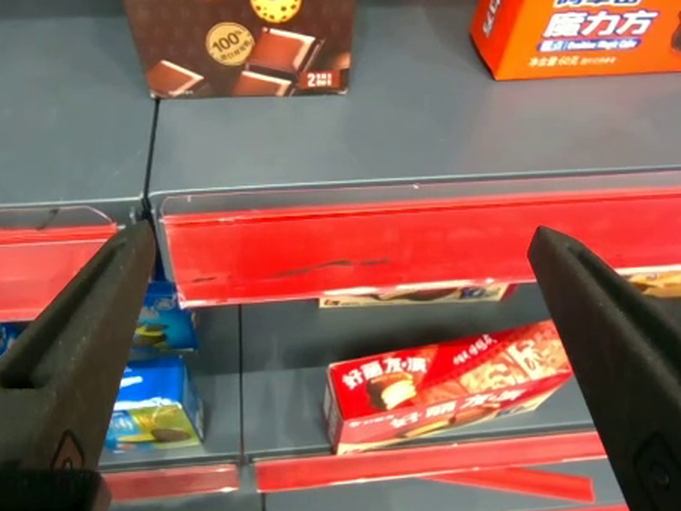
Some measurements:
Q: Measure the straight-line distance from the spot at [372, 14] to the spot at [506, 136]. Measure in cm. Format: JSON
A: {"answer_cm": 11.1}
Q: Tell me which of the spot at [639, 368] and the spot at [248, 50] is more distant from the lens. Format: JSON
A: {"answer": "spot at [248, 50]"}
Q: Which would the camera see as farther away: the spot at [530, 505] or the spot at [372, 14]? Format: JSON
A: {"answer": "spot at [530, 505]"}
